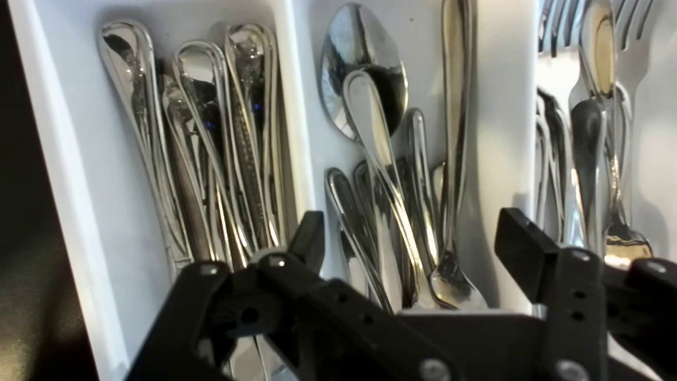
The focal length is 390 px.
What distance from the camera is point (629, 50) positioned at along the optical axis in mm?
180

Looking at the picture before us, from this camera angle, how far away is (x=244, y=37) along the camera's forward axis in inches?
6.67

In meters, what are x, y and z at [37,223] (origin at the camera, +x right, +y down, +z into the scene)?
(-0.158, 0.017, 0.203)

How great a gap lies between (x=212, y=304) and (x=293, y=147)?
0.09 m

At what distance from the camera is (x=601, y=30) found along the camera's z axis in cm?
17.5

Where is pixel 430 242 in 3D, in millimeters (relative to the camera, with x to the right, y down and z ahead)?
(45, 25, 195)

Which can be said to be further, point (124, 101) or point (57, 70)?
point (124, 101)

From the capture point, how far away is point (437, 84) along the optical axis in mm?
182

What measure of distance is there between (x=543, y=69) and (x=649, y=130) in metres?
0.06

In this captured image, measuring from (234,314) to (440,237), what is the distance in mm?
126

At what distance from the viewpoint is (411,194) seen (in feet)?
0.63

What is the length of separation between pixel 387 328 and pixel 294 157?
0.10m

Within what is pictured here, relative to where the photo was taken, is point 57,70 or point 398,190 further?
point 398,190

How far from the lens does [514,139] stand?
0.17 meters

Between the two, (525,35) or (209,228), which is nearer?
(525,35)

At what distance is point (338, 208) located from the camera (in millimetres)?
192

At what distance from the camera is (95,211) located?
0.16 m
